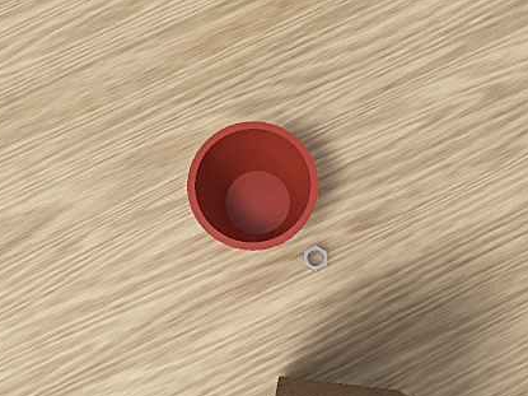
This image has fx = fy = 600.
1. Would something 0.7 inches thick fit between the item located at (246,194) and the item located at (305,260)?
No.
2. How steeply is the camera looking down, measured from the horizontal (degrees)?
78°.
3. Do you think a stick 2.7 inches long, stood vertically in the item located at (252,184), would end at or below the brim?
No.
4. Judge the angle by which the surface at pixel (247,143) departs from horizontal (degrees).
79°.
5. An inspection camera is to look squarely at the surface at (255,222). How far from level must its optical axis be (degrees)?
90°.
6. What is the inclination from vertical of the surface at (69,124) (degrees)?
90°.
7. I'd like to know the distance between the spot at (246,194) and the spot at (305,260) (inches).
1.5 inches.
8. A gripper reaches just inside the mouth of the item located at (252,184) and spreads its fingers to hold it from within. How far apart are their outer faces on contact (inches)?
1.7 inches.
